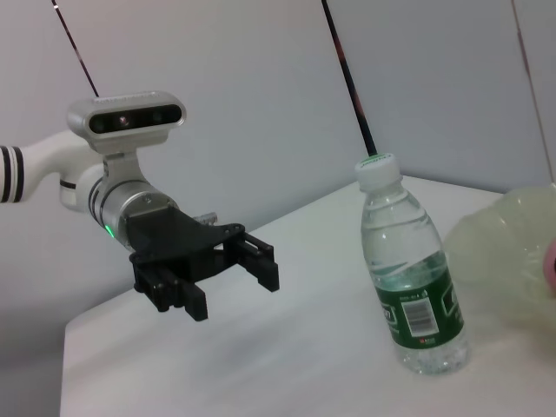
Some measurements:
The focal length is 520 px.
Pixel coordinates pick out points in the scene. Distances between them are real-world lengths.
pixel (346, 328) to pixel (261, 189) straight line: 44.3 cm
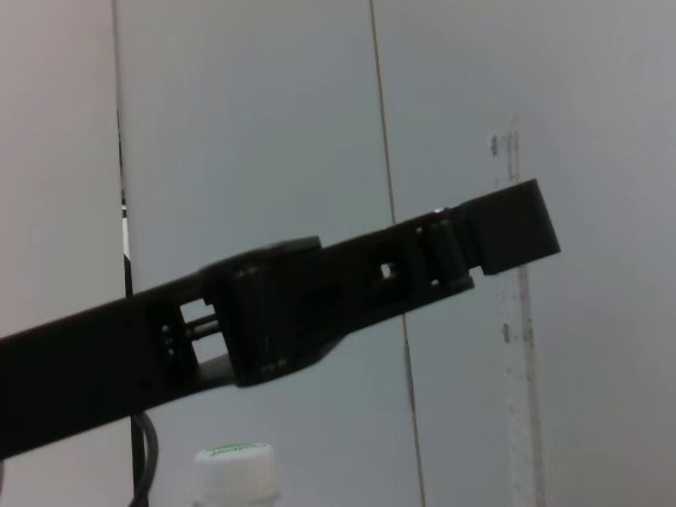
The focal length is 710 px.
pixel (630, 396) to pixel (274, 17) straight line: 46.4 cm
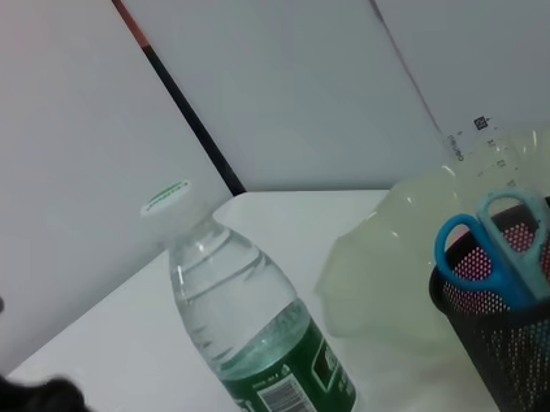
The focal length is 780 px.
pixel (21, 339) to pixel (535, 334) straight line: 70.7 cm
